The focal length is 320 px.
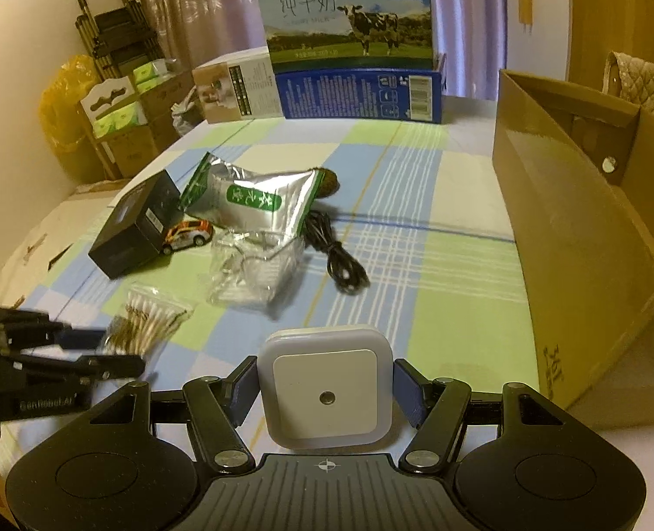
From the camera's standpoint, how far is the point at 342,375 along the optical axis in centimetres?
12.6

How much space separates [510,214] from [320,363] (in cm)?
26.4

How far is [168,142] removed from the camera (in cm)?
112.5

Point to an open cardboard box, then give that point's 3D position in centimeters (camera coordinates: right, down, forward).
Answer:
(580, 247), at (13.2, -1.2, 13.3)

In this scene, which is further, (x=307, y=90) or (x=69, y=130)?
(x=69, y=130)

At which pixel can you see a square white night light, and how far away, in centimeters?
(325, 386), 12.5 centimeters

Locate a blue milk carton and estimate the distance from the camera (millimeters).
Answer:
[358, 90], 473 millimeters

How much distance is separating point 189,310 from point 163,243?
0.10 m

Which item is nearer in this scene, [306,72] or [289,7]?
[289,7]

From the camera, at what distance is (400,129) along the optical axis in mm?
464

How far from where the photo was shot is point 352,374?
0.414 ft

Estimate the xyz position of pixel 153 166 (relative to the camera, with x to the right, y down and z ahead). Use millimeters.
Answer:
(-313, -184, 516)

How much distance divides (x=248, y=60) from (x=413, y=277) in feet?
1.62

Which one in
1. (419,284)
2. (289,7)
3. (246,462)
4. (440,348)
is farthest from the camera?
(289,7)

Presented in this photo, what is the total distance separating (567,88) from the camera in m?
0.26

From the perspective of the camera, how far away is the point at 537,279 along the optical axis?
7.96 inches

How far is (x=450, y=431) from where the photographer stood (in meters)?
0.06

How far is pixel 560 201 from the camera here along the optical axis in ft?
0.53

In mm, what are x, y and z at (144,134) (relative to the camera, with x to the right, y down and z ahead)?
(-682, -504, 1019)

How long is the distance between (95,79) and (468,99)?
1.56m
